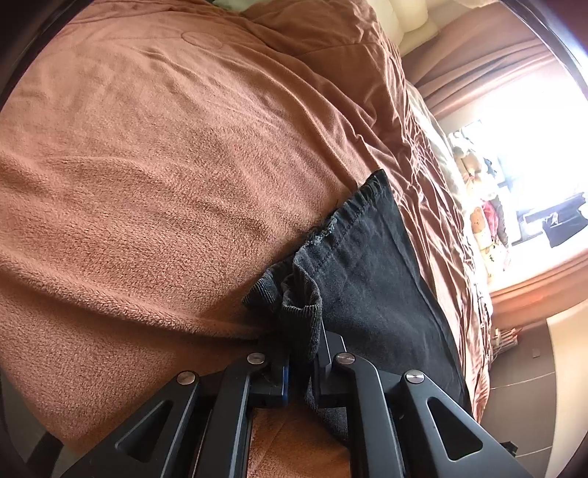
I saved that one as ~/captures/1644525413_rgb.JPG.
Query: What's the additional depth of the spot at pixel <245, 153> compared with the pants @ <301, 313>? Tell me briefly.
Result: About 5.5 cm further away.
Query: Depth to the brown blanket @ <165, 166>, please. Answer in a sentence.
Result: It's about 9.7 cm away.
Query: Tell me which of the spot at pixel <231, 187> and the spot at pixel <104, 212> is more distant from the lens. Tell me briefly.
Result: Farther: the spot at pixel <231, 187>
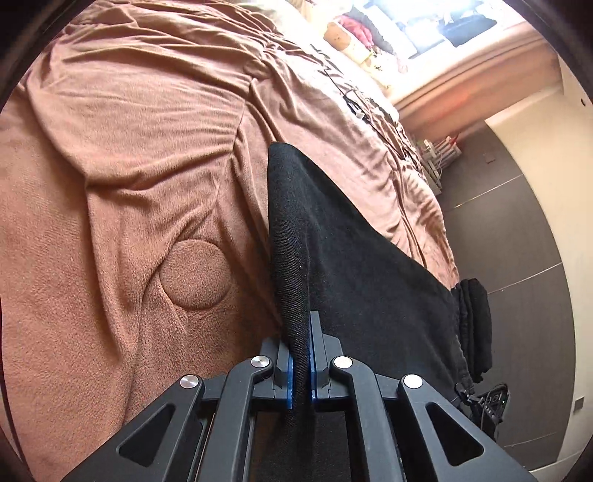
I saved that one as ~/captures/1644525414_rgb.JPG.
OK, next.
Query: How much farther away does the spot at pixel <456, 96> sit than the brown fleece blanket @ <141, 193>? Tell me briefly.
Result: About 89.5 cm.
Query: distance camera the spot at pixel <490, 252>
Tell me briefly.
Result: 114.4 cm from the camera.
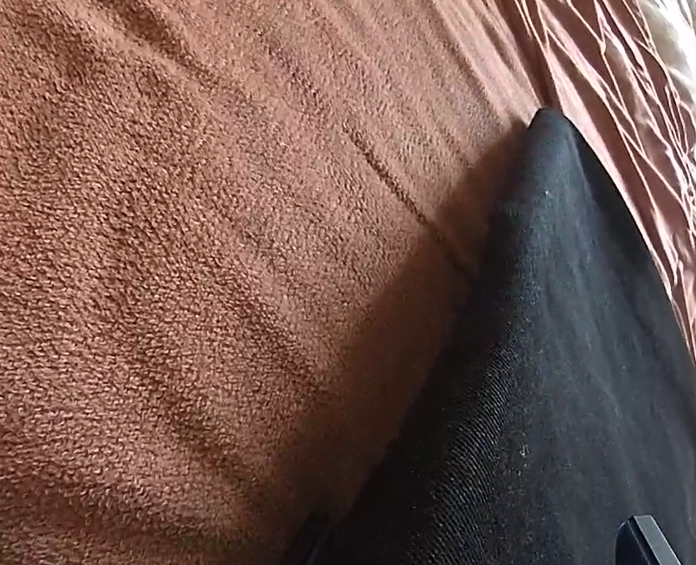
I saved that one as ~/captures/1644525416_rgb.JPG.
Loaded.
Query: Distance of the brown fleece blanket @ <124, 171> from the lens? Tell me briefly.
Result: Approximately 10.6 cm.
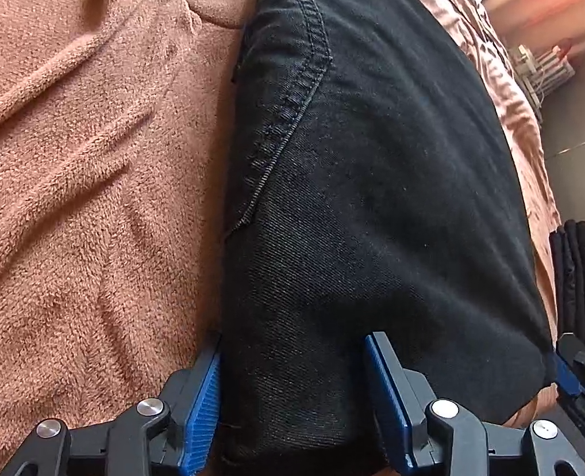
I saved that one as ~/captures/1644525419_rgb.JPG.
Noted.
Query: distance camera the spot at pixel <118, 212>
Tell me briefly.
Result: About 10.5 cm.
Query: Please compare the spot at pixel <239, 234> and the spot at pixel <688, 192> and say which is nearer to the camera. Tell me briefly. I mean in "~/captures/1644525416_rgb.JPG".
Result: the spot at pixel <239, 234>
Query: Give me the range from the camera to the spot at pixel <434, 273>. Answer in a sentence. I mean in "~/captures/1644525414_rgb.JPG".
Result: I'd estimate 50.3 cm.
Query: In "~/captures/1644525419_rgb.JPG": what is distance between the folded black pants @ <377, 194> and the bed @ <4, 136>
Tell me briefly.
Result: Roughly 13.2 cm.
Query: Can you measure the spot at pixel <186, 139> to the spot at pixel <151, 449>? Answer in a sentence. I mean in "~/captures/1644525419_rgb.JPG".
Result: They're about 11.0 cm apart.
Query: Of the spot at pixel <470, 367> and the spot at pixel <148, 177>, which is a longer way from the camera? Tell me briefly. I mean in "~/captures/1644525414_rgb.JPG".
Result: Probably the spot at pixel <470, 367>.
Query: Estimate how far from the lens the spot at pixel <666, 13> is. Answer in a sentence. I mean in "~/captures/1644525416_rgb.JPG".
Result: It's about 81.5 cm away.
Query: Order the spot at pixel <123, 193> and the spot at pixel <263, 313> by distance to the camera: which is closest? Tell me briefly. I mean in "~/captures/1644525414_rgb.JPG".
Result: The spot at pixel <123, 193>.
